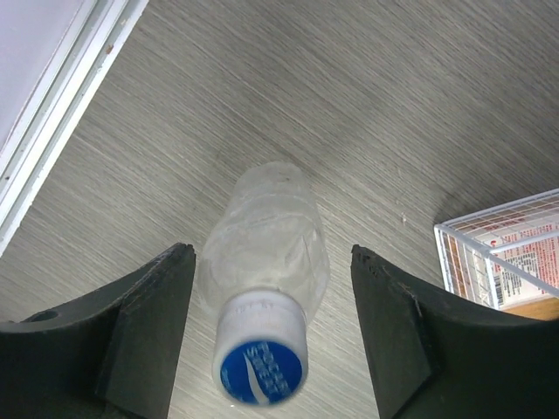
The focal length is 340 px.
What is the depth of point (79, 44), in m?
0.29
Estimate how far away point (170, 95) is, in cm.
28.7
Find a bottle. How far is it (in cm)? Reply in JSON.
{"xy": [265, 265], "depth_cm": 12.5}
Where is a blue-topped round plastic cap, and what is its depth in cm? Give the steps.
Pixel: (260, 373)
Endpoints: (220, 373), (303, 373)
Size in the image = 303 - 220 = 83 px
Real size ≈ 2.3 cm
Distance from the camera = focal length · real size / size in the image = 340 · 2.3 / 83 = 9.4 cm
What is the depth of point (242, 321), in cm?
10.0
